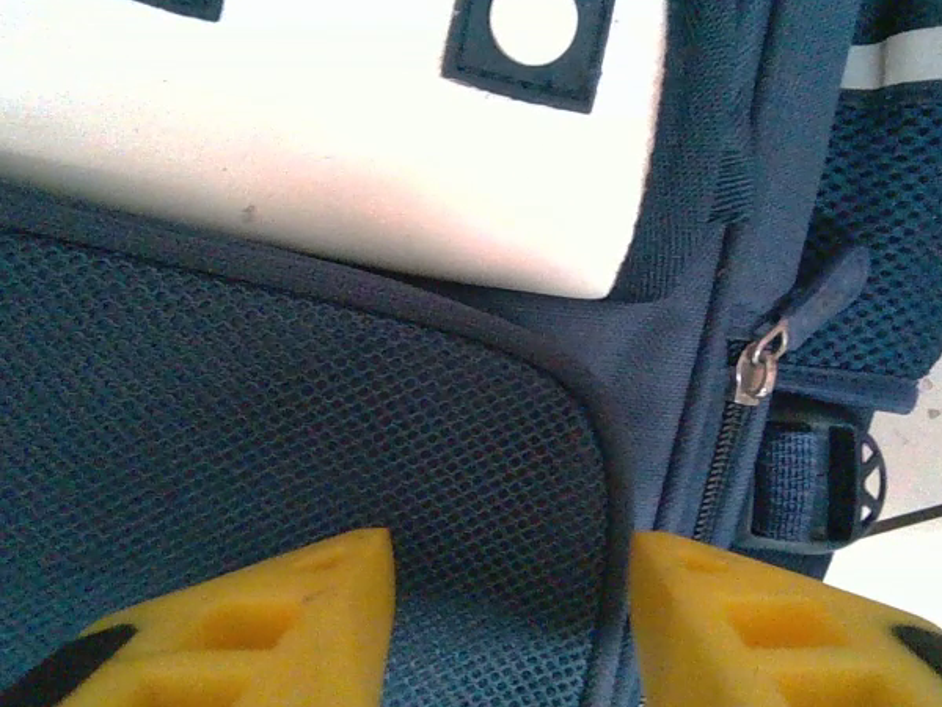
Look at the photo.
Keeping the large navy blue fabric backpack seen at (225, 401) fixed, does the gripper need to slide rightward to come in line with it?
No.
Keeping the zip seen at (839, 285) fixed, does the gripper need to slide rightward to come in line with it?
Yes.
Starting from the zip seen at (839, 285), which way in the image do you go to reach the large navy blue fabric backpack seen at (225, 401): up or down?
Down.
